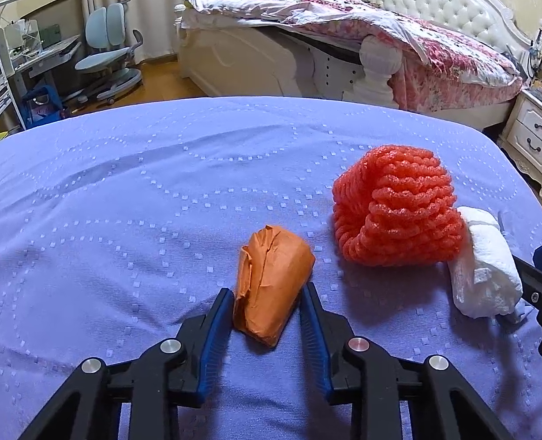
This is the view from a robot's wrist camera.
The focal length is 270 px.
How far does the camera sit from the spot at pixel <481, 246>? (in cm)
Close to 10.7 cm.
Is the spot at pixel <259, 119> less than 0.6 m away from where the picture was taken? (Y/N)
Y
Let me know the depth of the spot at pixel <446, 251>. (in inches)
Roughly 4.3 in from the viewpoint.
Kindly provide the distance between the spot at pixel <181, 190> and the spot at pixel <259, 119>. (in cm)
About 10.9 cm.
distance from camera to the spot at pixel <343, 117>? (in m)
0.247 m from the camera.
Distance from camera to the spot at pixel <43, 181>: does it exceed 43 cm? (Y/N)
N
